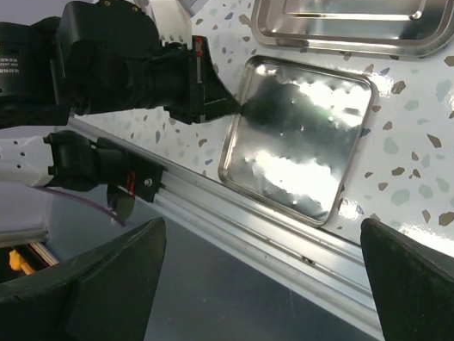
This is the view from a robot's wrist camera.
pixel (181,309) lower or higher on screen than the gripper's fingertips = lower
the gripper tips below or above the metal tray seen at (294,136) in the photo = below
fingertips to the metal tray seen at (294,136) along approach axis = 24.5 cm
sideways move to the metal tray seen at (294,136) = right 3.8 cm
